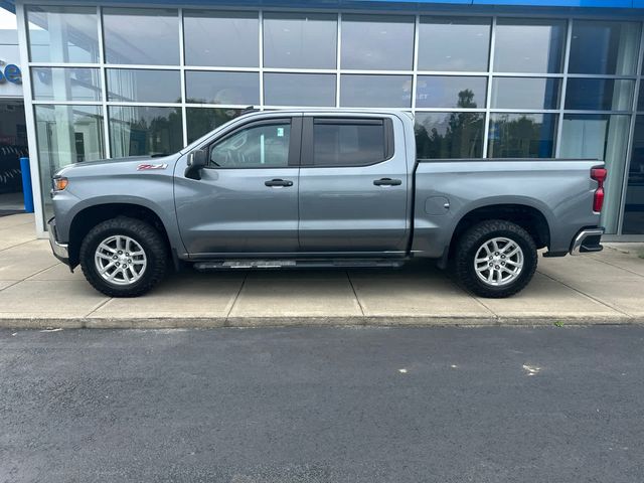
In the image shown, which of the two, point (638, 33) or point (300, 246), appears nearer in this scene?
point (300, 246)

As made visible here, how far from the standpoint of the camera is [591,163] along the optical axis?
541cm

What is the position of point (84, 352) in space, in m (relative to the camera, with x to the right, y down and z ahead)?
(-2.08, 0.97, 4.21)

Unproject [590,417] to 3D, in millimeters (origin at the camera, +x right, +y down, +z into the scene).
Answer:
(1786, 1170, 3211)

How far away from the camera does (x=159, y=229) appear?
216 inches

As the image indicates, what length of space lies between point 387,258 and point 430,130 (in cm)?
455

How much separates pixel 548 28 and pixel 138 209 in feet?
26.9

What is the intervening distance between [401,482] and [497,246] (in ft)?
11.9

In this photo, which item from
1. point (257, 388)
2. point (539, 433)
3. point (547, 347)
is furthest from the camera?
point (547, 347)

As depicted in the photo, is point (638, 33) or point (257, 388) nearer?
point (257, 388)

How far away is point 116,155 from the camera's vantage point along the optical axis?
919 centimetres

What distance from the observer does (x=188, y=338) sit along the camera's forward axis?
180 inches

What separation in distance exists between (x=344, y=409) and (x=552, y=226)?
11.6 ft

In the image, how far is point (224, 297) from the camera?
18.4 feet

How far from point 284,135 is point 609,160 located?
7342mm

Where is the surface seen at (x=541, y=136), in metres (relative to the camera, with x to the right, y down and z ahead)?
(4.28, -2.05, 9.38)

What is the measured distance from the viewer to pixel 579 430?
3.05 metres

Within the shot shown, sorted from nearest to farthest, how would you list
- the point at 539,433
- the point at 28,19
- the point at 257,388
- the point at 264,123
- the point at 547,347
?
the point at 539,433
the point at 257,388
the point at 547,347
the point at 264,123
the point at 28,19

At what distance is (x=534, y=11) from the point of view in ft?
28.5

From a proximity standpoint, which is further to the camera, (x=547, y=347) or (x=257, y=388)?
(x=547, y=347)

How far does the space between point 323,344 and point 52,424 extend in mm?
2208

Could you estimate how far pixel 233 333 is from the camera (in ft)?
15.4

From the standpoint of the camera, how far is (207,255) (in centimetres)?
542
